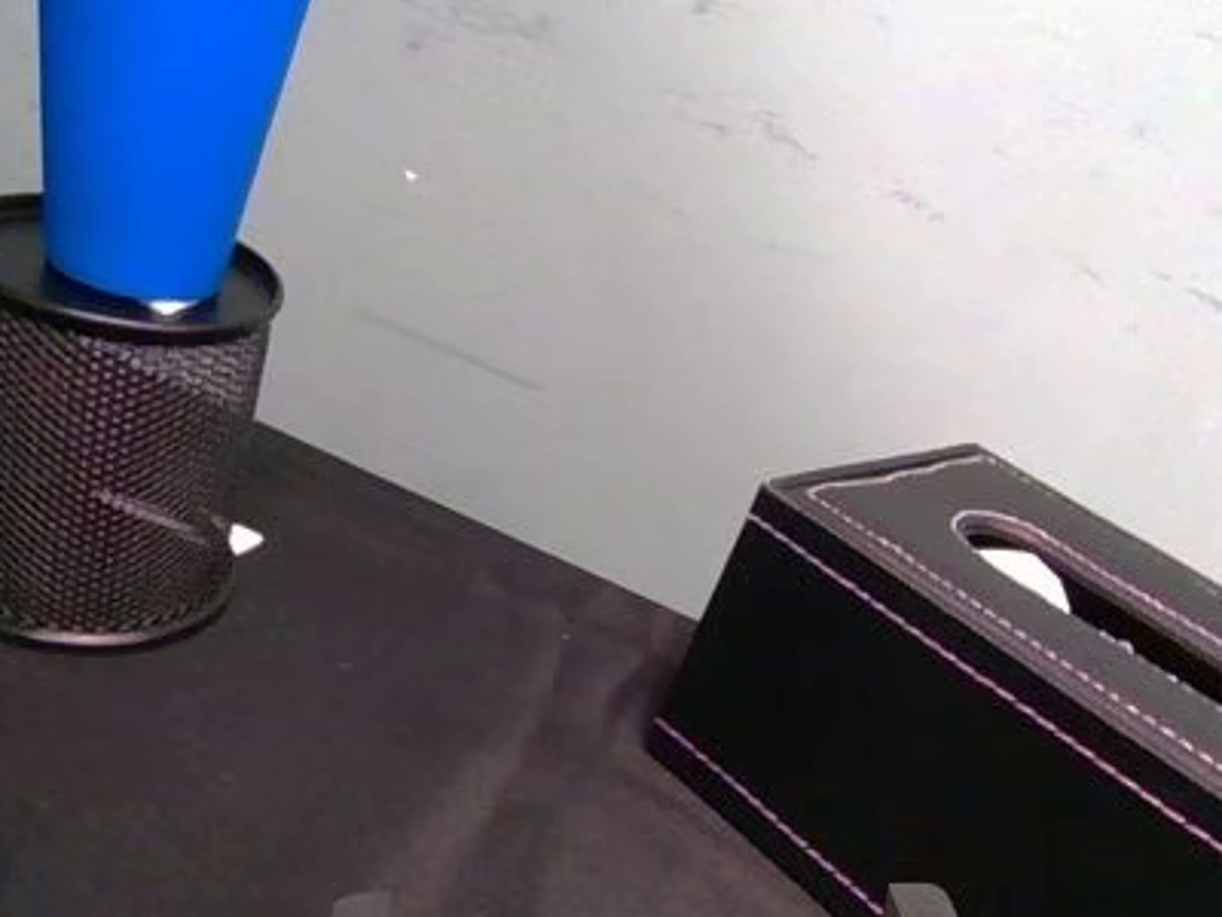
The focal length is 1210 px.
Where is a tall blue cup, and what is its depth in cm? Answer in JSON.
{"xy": [169, 22], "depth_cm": 25.7}
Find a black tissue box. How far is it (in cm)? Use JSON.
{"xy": [1186, 829], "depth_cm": 25.3}
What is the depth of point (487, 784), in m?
0.327
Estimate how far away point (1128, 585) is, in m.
0.342
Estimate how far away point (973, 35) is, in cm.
56.7
